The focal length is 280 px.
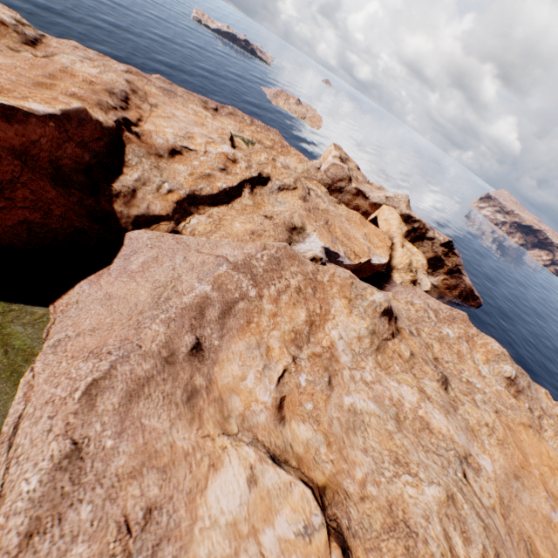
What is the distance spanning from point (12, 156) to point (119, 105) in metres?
16.7

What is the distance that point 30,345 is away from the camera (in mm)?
13836

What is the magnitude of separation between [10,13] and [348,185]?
52.4 meters

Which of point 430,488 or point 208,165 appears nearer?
point 430,488

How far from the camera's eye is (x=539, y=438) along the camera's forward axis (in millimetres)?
25047

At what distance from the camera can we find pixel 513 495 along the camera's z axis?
20562mm

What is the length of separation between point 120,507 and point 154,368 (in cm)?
557

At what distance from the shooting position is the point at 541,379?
2424 inches

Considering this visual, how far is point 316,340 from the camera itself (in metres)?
22.6

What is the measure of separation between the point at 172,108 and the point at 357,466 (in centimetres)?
4460

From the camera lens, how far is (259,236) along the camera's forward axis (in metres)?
28.1

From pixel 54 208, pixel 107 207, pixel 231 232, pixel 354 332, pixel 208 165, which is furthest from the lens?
pixel 208 165

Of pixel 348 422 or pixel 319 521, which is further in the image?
pixel 348 422

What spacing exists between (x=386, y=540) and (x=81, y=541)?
44.3 ft

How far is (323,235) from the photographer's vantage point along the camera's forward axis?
32469 mm

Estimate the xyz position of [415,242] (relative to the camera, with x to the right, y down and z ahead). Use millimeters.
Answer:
(31392, -8324, 64188)

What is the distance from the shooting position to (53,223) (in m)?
18.5

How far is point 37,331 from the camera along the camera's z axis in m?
14.6

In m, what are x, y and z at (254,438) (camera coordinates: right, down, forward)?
(-1.33, 8.55, 14.91)

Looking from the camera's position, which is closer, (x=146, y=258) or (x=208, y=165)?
(x=146, y=258)

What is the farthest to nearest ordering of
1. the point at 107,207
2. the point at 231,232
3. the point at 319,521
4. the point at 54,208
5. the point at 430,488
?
the point at 231,232 → the point at 107,207 → the point at 54,208 → the point at 430,488 → the point at 319,521

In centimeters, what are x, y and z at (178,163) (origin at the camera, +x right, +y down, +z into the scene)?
(-1149, -1319, 3184)

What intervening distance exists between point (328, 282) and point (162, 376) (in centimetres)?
1770
